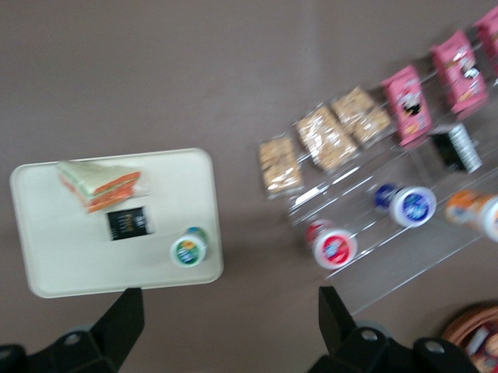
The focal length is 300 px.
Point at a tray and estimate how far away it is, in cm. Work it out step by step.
Location: (47, 234)
Edges: (19, 233), (218, 214)
Apparent size = sqrt((218 - 19)**2 + (233 - 214)**2) = 200 px
Physical size ~ 39.3 cm
Distance from the camera = focal length * physical size / apparent size = 300 * 39.3 / 200 = 59.0 cm
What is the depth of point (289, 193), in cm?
53.6
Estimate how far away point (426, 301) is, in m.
0.620
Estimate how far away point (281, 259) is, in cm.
60.3
